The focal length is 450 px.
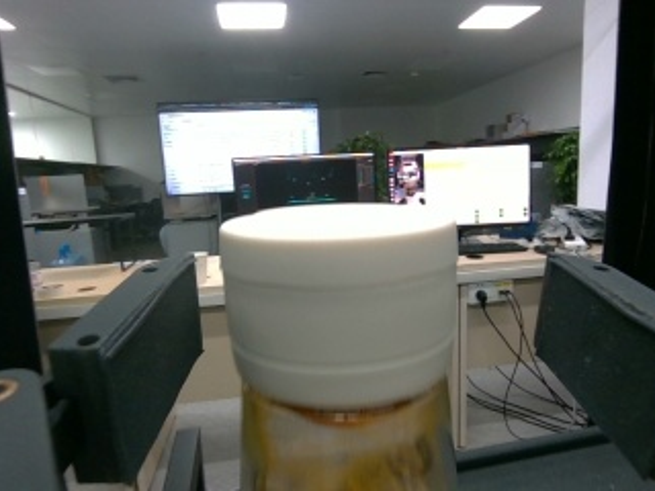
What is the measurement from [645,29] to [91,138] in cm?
637.5

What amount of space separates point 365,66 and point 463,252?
12.937 ft

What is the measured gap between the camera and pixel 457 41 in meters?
4.361

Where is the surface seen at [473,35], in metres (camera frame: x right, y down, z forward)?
(1.393, -1.996, 4.191)

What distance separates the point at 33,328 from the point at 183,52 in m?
3.951

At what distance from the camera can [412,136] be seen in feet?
20.667

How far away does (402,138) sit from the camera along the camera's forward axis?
6.282 m

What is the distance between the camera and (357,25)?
153.00 inches

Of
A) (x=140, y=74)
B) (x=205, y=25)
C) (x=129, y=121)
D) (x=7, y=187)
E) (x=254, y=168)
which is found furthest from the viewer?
(x=129, y=121)

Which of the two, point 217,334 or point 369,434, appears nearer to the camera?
point 369,434

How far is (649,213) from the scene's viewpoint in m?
1.102

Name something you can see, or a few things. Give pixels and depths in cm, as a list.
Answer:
- jar (340, 307): 8.0 cm

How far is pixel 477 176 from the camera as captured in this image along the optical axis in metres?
1.677

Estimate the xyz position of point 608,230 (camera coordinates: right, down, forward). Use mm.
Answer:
(755, -41, 1174)

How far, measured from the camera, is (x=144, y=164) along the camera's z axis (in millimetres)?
5864

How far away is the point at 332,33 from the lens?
404.0cm

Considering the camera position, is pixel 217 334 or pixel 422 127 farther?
pixel 422 127

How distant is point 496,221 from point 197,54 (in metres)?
3.868
